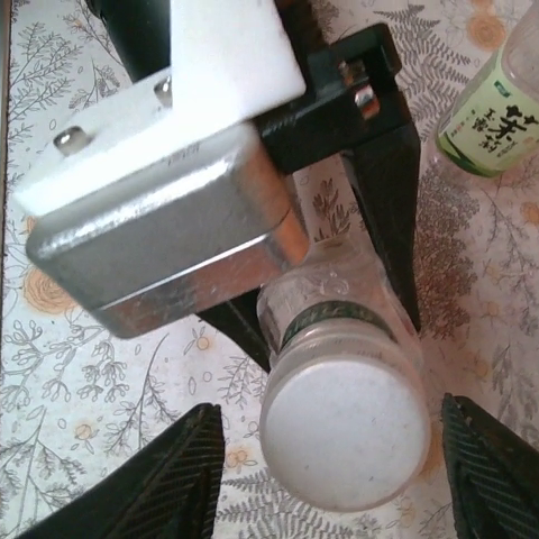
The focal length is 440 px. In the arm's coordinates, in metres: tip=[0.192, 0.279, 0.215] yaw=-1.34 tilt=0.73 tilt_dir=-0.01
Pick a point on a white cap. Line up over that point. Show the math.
White cap: at (343, 420)
Where the gripper would land: (322, 415)
Offset right in the image: about 0.006 m
Offset up in the image: about -0.001 m
Image right, in the arm's axes = (cos(yaw), sin(yaw)) = (cos(-1.34), sin(-1.34)) = (0.229, -0.973)
Image up, in the arm's axes = (-sin(yaw), cos(yaw)) = (0.973, 0.229)
Move = offset right * image right + offset up * image up = 0.006 * (0.229, -0.973) + (-0.001) * (0.973, 0.229) = (0.000, -0.006) m
Target = tip + move = (0.192, 0.279) + (0.000, -0.006) = (0.192, 0.273) m
Length of the move = sqrt(0.000^2 + (-0.006)^2) = 0.006 m
Lined up already (within 0.02 m)? 0.006 < 0.02, so yes
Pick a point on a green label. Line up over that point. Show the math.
Green label: at (498, 126)
Where the gripper would land: (322, 415)
Offset right in the image: about 0.134 m
Offset up in the image: about 0.161 m
Image right, in the arm's axes = (cos(yaw), sin(yaw)) = (cos(-1.34), sin(-1.34)) = (0.229, -0.973)
Image up, in the arm's axes = (-sin(yaw), cos(yaw)) = (0.973, 0.229)
Move = offset right * image right + offset up * image up = 0.134 * (0.229, -0.973) + 0.161 * (0.973, 0.229) = (0.187, -0.094) m
Target = tip + move = (0.192, 0.279) + (0.187, -0.094) = (0.379, 0.185) m
Length of the move = sqrt(0.187^2 + (-0.094)^2) = 0.209 m
Lined up already (within 0.02 m)? 0.209 >= 0.02, so no
